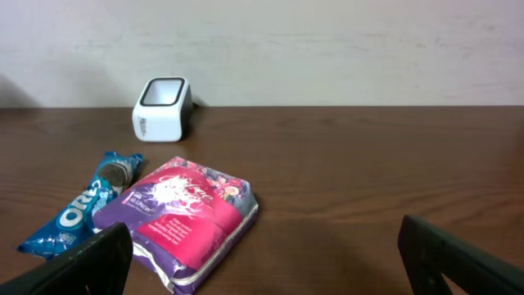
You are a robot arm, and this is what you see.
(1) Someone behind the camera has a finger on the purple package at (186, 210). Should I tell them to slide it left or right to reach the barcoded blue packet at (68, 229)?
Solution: left
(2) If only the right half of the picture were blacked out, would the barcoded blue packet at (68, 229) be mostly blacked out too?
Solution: no
